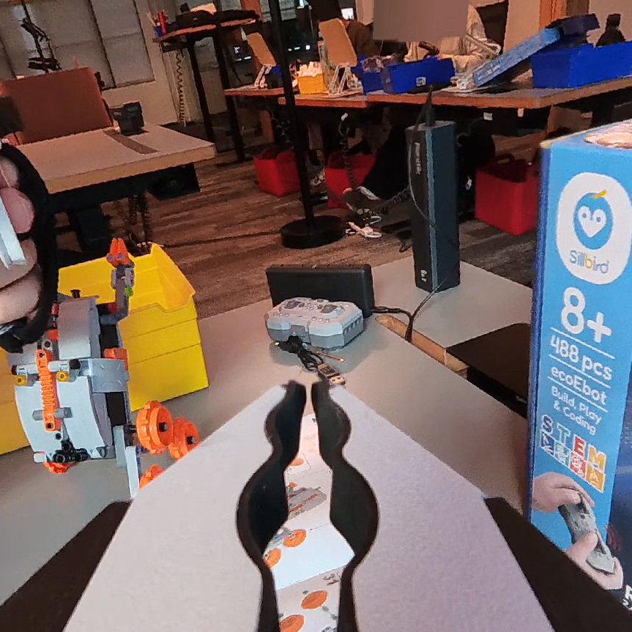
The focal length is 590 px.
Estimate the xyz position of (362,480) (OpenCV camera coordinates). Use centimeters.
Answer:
(0.8, 2.8, 9.6)

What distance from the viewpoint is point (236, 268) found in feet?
11.001

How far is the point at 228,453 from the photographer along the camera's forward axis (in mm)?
103

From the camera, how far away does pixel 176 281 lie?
2.093 feet

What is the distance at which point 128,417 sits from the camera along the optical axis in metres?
0.448

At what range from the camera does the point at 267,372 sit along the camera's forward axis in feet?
2.003

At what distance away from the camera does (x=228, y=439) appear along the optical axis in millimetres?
108

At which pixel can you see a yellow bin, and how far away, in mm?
(162,318), 550 mm

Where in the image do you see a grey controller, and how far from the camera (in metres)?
(314, 318), 0.631 metres

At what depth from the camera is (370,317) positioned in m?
0.698

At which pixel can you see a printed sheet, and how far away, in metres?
(303, 569), 0.342 metres

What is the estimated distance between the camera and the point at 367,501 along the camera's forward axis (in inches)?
3.65
